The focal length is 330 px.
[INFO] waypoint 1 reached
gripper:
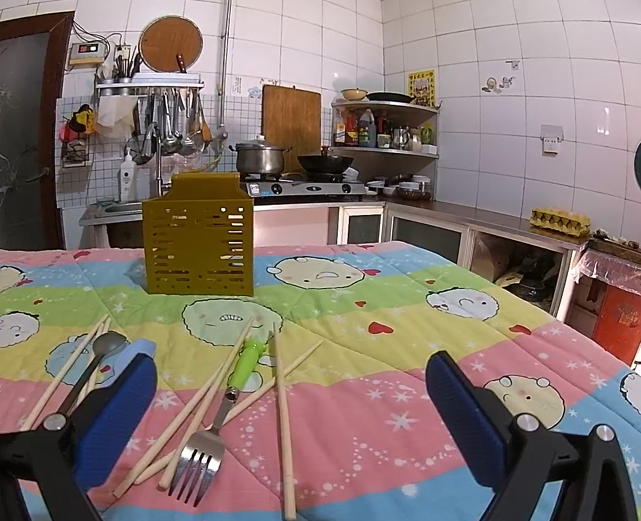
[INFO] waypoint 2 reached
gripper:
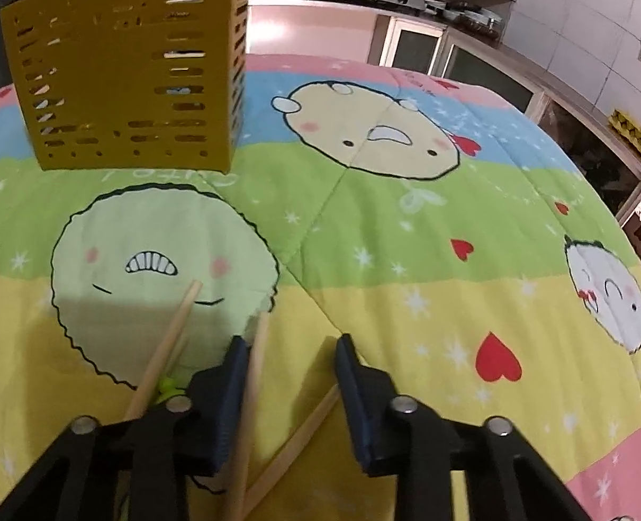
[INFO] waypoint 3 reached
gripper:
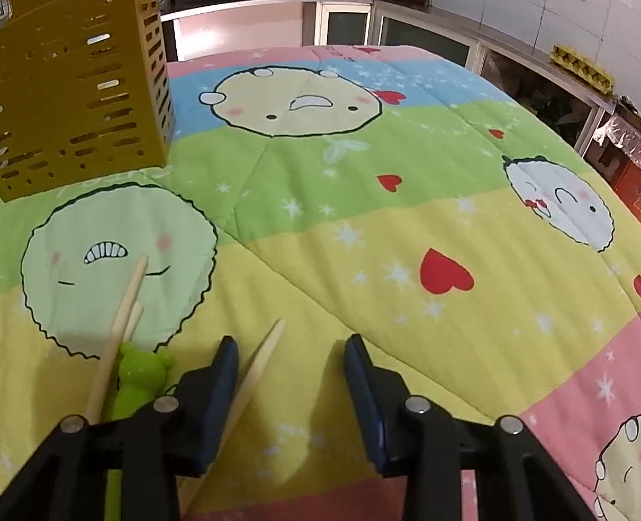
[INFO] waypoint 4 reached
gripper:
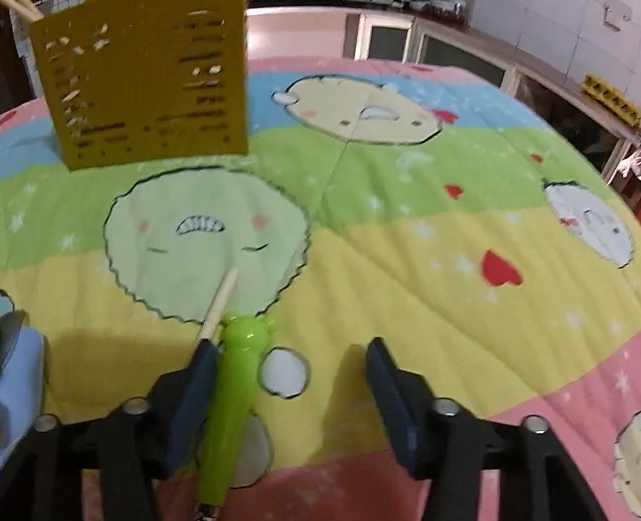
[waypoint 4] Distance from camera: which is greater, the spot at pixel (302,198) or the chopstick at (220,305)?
The spot at pixel (302,198).
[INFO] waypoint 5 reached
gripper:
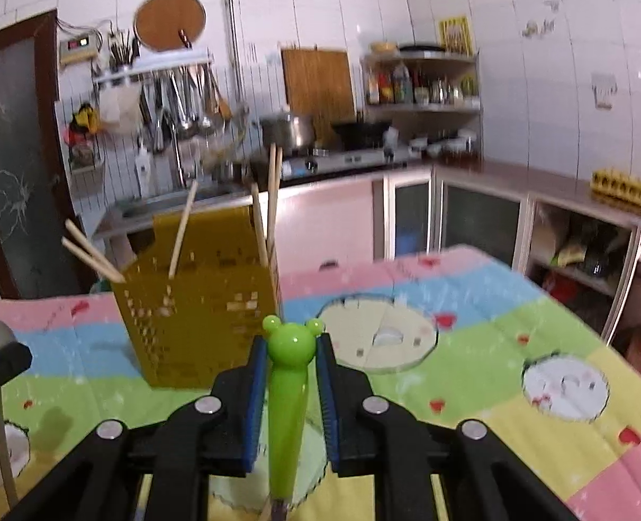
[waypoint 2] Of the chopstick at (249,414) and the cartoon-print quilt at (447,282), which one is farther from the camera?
The cartoon-print quilt.
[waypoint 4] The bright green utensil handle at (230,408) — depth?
10.5 cm.
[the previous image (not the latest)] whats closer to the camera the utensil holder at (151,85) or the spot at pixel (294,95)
The utensil holder at (151,85).
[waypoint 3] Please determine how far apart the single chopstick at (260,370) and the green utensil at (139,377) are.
4.6 cm.
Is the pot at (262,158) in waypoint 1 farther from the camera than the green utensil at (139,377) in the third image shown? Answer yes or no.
Yes.
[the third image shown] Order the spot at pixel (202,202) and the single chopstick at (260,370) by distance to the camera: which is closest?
The single chopstick at (260,370).
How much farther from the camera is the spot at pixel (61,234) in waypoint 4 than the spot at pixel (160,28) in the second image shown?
3.4 cm.
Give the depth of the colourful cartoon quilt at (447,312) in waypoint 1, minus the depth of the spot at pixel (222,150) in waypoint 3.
17.7 cm.
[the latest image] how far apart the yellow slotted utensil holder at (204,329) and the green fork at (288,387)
18.7 cm.
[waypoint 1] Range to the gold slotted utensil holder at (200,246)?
40.7 cm.
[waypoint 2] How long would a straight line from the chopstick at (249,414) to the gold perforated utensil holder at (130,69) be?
17.7 cm.
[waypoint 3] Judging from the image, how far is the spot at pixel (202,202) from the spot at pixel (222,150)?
5.1 cm.
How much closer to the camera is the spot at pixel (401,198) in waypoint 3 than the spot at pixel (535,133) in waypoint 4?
10.7 cm.
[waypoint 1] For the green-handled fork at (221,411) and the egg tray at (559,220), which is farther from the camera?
The egg tray.
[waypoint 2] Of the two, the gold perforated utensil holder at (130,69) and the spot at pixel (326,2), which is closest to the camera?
The gold perforated utensil holder at (130,69).
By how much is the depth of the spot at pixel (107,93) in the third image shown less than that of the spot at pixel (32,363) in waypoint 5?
15.6 cm.
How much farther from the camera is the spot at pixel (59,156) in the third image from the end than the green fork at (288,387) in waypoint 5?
4.7 cm.
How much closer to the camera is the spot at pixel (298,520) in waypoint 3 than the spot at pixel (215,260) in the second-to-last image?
7.2 cm.
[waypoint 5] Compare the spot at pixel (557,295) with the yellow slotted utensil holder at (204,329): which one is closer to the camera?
The yellow slotted utensil holder at (204,329).
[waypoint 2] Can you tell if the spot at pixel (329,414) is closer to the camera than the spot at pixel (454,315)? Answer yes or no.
Yes.
